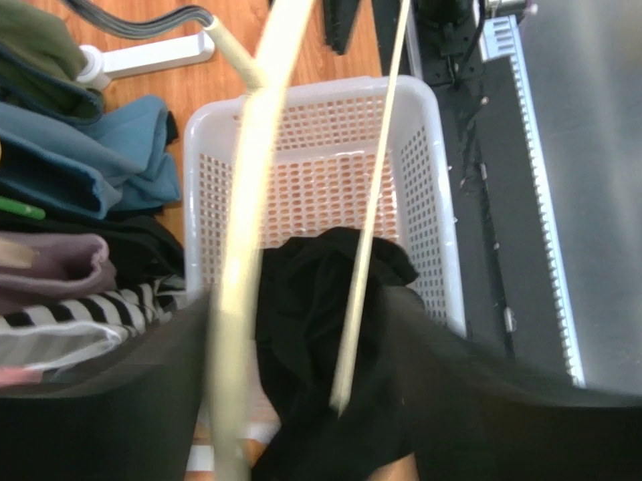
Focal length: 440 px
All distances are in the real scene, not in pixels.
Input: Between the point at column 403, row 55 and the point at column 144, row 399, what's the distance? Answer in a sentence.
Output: Measured point to point, the point at column 403, row 55 and the point at column 144, row 399 are 561 millimetres apart.
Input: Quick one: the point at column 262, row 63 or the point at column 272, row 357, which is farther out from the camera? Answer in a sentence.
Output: Of the point at column 272, row 357 and the point at column 262, row 63, the one farther from the camera is the point at column 272, row 357.
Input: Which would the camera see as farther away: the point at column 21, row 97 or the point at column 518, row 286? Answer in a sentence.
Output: Comparing how far the point at column 21, row 97 and the point at column 518, row 286 are from the camera, the farther is the point at column 518, row 286.
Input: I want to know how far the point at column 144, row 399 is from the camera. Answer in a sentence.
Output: In camera coordinates, the point at column 144, row 399 has a depth of 84 millimetres.
